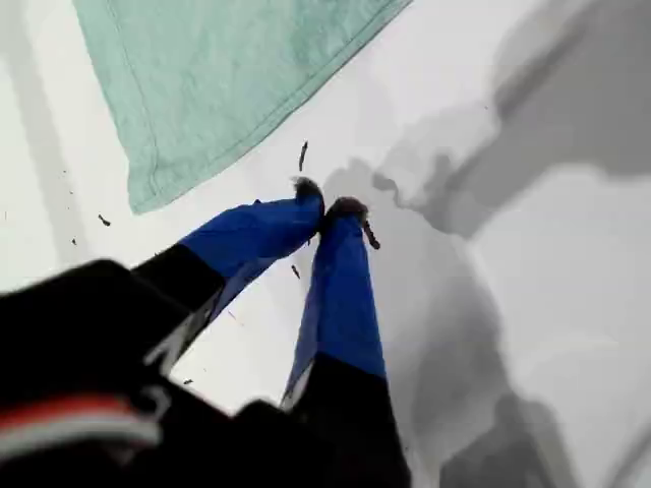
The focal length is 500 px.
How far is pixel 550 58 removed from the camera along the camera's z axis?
148 millimetres

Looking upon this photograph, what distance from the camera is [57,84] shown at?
0.29m

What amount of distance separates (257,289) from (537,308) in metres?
0.12

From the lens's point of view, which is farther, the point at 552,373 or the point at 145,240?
the point at 145,240

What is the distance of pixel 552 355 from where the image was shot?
0.528 ft

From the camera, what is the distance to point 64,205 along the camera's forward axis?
0.30 m

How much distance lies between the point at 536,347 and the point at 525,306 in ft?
0.04

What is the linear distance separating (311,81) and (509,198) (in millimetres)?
89

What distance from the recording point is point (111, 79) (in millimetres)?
267

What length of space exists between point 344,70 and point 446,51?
40 millimetres

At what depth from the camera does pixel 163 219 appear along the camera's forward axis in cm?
25.8

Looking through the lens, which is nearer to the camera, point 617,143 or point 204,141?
point 617,143

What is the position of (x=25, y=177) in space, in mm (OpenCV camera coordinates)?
(-191, -43, 325)

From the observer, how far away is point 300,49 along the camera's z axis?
0.649ft

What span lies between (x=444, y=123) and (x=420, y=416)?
109 millimetres

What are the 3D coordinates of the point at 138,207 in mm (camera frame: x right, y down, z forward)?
(-98, -19, 266)

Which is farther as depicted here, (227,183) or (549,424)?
(227,183)

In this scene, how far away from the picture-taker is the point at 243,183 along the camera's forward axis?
8.87 inches

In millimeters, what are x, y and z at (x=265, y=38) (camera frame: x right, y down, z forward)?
(-23, -85, 206)

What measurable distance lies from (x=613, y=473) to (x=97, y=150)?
0.28m

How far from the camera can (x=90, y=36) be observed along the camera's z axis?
269mm
